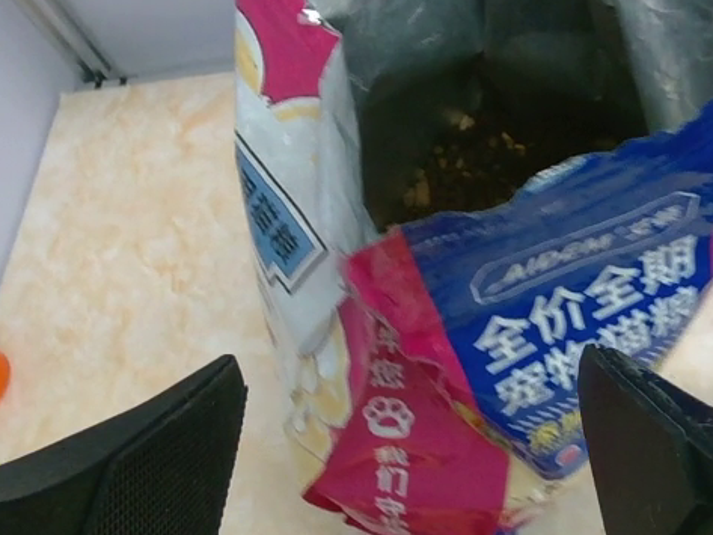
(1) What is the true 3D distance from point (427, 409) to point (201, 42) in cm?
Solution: 57.9 centimetres.
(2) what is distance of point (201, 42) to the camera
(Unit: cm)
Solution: 73.6 centimetres.
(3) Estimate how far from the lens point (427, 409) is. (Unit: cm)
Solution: 28.8 centimetres.
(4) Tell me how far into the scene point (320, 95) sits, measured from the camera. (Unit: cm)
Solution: 19.6 centimetres.
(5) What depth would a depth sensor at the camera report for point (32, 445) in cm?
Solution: 52.7 centimetres.
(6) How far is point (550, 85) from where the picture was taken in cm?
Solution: 35.6 centimetres.
